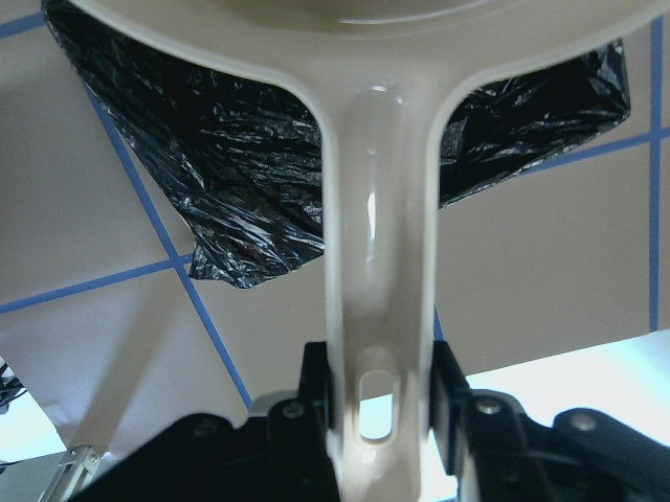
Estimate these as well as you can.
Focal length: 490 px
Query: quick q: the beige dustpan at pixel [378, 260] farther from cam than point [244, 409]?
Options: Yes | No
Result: No
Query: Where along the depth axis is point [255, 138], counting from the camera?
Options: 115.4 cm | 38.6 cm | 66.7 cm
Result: 38.6 cm
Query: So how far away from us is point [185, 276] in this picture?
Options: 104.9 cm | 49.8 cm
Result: 49.8 cm
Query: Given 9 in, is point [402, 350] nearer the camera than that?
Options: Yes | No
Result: Yes
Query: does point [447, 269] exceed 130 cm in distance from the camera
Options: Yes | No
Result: No
